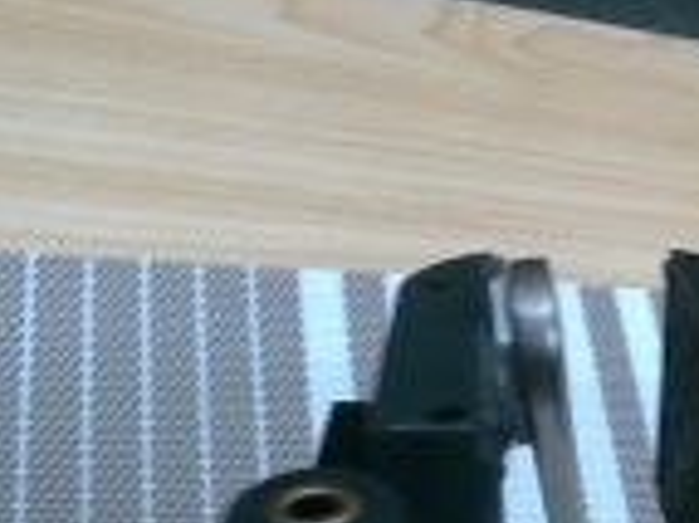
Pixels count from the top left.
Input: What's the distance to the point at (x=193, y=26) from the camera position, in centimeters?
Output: 32.2 centimeters
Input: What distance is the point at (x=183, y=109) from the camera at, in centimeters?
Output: 30.3 centimeters
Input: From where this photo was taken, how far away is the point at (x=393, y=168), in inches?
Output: 12.1 inches
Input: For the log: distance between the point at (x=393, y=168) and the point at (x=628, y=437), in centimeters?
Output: 10.1 centimeters
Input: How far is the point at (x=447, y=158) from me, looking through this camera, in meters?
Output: 0.315 meters
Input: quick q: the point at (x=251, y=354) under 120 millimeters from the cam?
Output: nope
